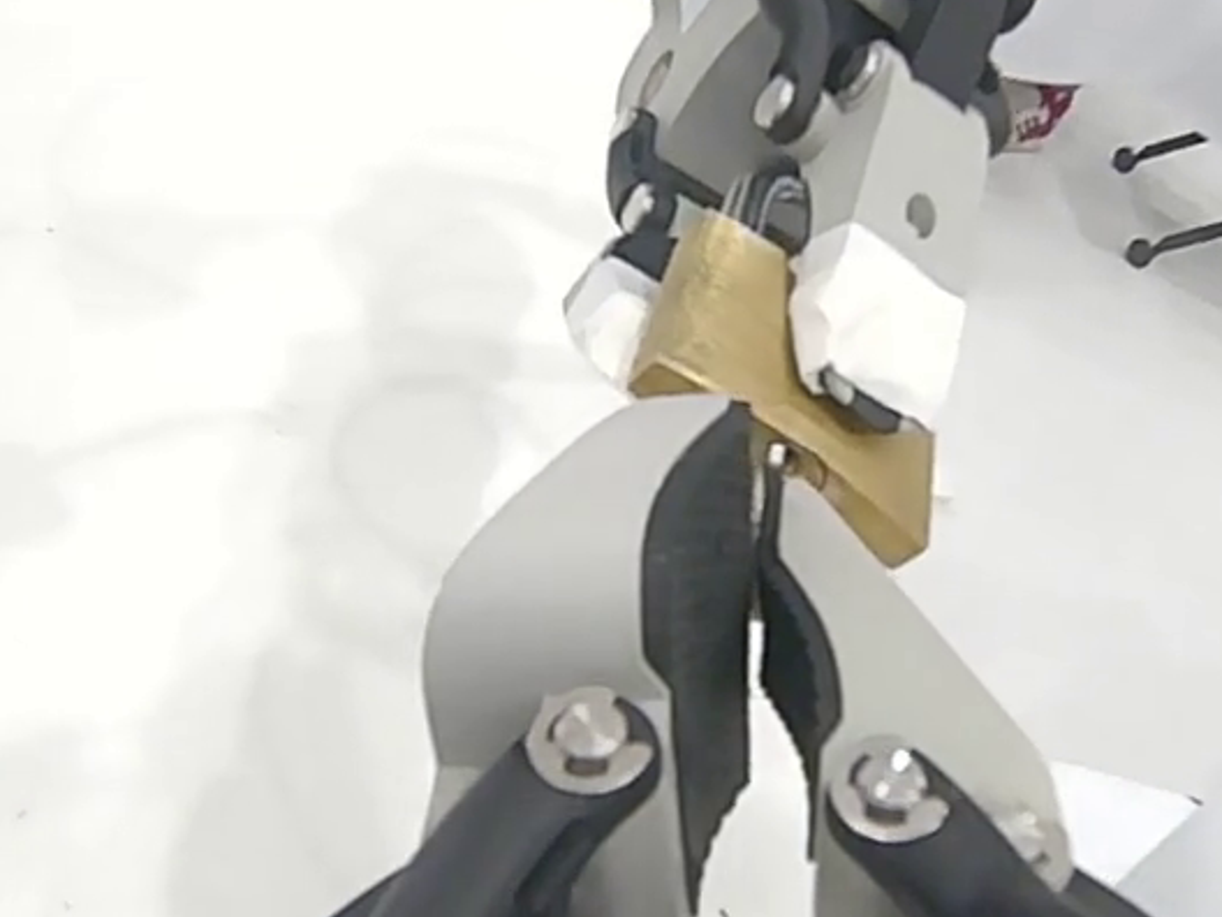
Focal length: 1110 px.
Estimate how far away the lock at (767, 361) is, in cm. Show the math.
Physical size ≈ 4.3 cm
Edges: (660, 290), (931, 471)
Size in pixels = √((931 − 660)² + (471 − 290)²) = 326 px
Distance = focal length × physical size / size in pixels = 1110 × 4.3 / 326 = 14.6 cm
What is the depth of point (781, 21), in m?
0.159
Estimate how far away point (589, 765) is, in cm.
8.6
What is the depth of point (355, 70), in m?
0.469
